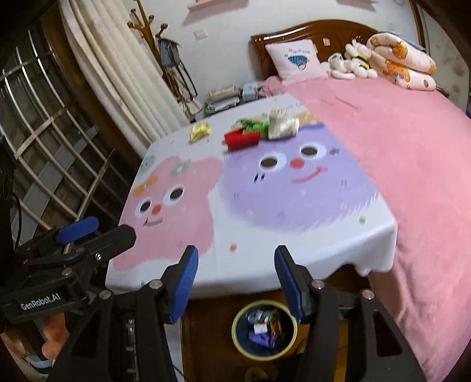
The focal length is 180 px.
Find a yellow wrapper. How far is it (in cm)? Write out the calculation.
Location: (200, 131)
Edges: (189, 136), (210, 125)
Apparent size = sqrt((210 - 189)^2 + (136 - 125)^2) = 24 px
Real size: about 7.9 cm
Distance = focal length * real size / apparent size = 180 * 7.9 / 24 = 59.2 cm
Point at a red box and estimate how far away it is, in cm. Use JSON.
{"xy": [243, 138], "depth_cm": 44.8}
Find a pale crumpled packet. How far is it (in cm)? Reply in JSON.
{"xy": [283, 126], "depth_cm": 42.1}
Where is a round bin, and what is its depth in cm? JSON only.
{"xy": [265, 329], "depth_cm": 59.2}
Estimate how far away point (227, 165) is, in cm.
45.4
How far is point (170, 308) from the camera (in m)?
0.067
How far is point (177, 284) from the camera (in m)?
0.081
